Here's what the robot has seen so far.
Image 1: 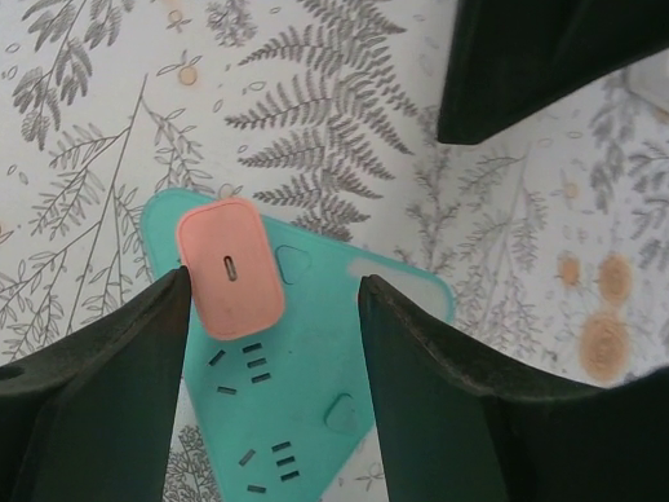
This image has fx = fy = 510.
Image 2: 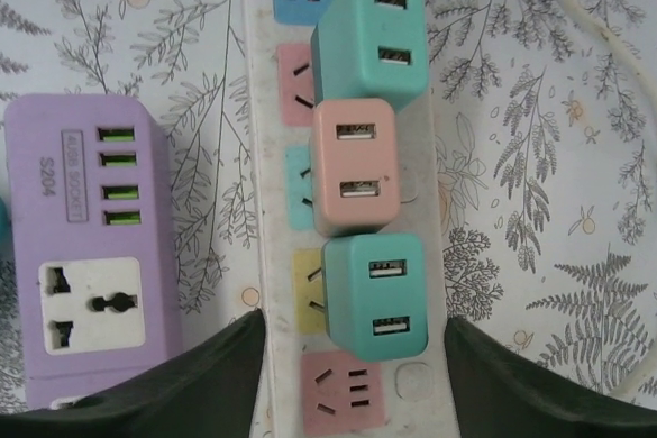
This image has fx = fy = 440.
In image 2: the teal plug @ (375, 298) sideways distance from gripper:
Right: 7 millimetres
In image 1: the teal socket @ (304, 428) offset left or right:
Right: 11 millimetres
